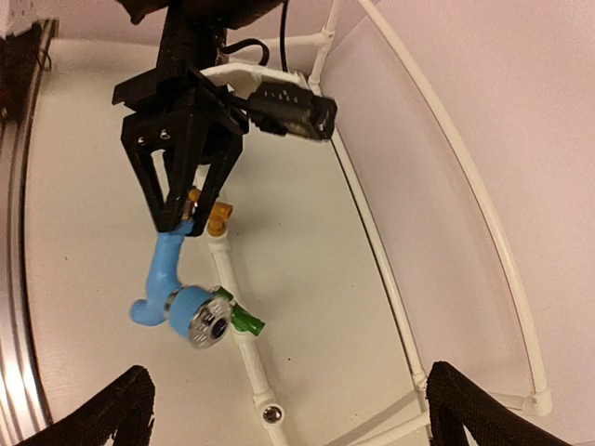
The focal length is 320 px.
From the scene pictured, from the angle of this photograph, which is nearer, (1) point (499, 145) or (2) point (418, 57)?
(1) point (499, 145)

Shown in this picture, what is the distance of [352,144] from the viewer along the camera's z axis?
0.841 m

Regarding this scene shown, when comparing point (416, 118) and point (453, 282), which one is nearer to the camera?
point (453, 282)

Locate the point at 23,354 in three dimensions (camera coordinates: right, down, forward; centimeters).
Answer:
(-35.3, 17.3, 29.7)

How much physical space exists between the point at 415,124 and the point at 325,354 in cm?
54.1

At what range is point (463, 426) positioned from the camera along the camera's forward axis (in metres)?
0.072

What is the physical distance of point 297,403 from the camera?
500 millimetres

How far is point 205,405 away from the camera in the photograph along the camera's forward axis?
0.421 meters

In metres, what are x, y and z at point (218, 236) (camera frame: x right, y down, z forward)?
(-0.112, 0.020, 0.488)

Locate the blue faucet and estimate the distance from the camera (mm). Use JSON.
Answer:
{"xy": [172, 290], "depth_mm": 201}

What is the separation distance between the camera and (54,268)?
0.374 meters

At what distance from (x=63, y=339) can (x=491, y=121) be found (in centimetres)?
82.7

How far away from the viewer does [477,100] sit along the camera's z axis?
553 millimetres

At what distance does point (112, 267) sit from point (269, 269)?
0.903ft

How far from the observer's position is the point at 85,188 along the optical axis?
1.451ft

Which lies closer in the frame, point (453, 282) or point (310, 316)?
point (310, 316)

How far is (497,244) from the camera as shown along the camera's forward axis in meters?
0.387

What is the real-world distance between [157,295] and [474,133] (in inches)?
25.29
